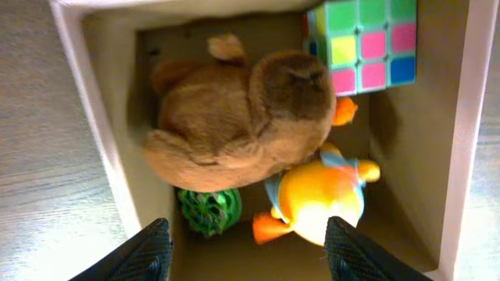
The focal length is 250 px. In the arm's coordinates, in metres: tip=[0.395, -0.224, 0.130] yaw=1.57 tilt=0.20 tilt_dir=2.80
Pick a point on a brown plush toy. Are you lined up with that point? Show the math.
Brown plush toy: pixel (245, 118)
Spot straight below the gripper: (243, 170)
Offset right in the picture: about 0.001 m
Offset up in the picture: about 0.032 m
Picture right, in the arm's axes = (cos(yaw), sin(yaw)) = (cos(1.57), sin(1.57)) = (0.001, 1.000)
Picture up, in the arm's axes = (-sin(yaw), cos(yaw)) = (-1.000, 0.001)
Move = offset right * picture right + offset up * picture up = 0.001 * (0.001, 1.000) + 0.032 * (-1.000, 0.001) = (-0.032, 0.001) m
Target = tip + move = (0.395, -0.224) + (-0.032, 0.001) = (0.363, -0.223) m
Distance to move = sqrt((-0.032)^2 + 0.001^2) = 0.032 m
Lined up (within 0.02 m)? 0.032 >= 0.02, so no
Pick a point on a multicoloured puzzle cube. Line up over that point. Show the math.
Multicoloured puzzle cube: pixel (360, 31)
Spot straight below the gripper: (243, 170)
Offset right in the picture: about 0.071 m
Offset up in the picture: about 0.083 m
Picture right, in the arm's axes = (cos(yaw), sin(yaw)) = (cos(1.57), sin(1.57)) = (0.001, 1.000)
Picture up, in the arm's axes = (-sin(yaw), cos(yaw)) = (-1.000, 0.001)
Move = offset right * picture right + offset up * picture up = 0.071 * (0.001, 1.000) + 0.083 * (-1.000, 0.001) = (-0.083, 0.071) m
Target = tip + move = (0.395, -0.224) + (-0.083, 0.071) = (0.312, -0.153) m
Distance to move = sqrt((-0.083)^2 + 0.071^2) = 0.109 m
Lined up before moving (within 0.02 m)? 0.109 >= 0.02, so no
